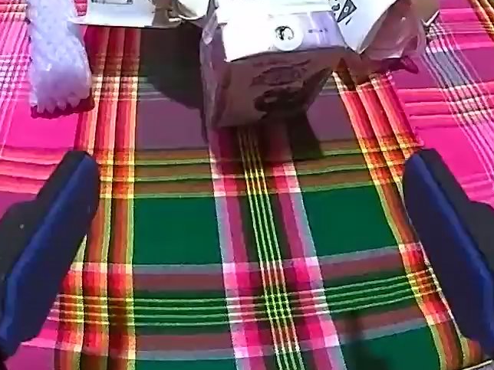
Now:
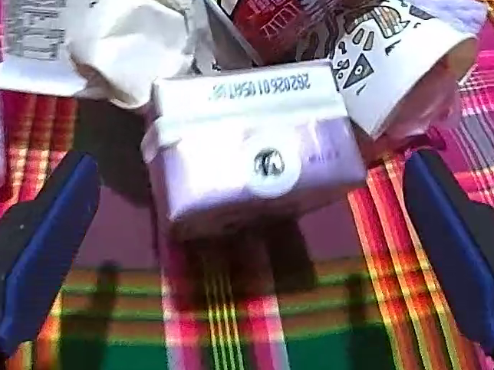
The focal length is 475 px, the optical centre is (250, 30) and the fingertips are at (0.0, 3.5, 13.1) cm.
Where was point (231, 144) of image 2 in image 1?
[260, 22]
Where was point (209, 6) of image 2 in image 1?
out of view
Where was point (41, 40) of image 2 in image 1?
out of view
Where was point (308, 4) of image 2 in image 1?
out of view
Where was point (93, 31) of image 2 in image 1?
out of view
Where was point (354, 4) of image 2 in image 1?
out of view
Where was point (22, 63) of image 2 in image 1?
[105, 7]
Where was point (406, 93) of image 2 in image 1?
[379, 20]
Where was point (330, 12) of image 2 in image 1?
out of view
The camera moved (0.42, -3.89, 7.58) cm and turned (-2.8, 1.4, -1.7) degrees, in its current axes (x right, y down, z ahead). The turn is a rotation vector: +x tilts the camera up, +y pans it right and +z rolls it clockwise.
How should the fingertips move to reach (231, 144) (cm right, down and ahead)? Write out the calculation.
Match in image 1: (260, 22)
Lens distortion: small
With the camera's turn undone = (260, 22) rotated by (2.8, -1.4, 1.7) degrees = (249, -1)
Disparity in y = -1 − 144 = -145 px
Pixels from centre = -1 − 30 = -31 px
Depth = (focal length × move down − pixels from centre × move ahead) ÷ disparity = (475 × (-3.89) − (-31) × 7.58) ÷ (-145) = (-1847.75 − (-234.98)) ÷ (-145) = -1612.77 ÷ (-145) = 11.1 cm
Right of the camera = (x − centre x) × depth ÷ focal length = (231 − 250) × 11.1 ÷ 475 = -0.4 cm
Down from the camera = (y − centre y) × depth ÷ focal length = (144 − 30) × 11.1 ÷ 475 = 2.7 cm
Offset = (right, down, depth) − fingertips = (-0.4, 2.7, 11.1) − (0.0, 3.5, 13.1) = (-0.4, -0.8, -2.0) cm
Between the fingers? maybe
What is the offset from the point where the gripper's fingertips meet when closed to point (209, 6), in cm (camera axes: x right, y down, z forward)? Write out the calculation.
Match in image 1: out of view, so can't triangulate
Estimated depth ≈ 17.3 cm
Right of the camera = (x − centre x) × depth ÷ focal length = (209 − 250) × 17.3 ÷ 475 = -1.5 cm
Down from the camera = (y − centre y) × depth ÷ focal length = (6 − 30) × 17.3 ÷ 475 = -0.9 cm
Offset = (right, down, depth) − fingertips = (-1.5, -0.9, 17.3) − (0.0, 3.5, 13.1) = (-1.5, -4.4, 4.2) cm
Between the fingers? no
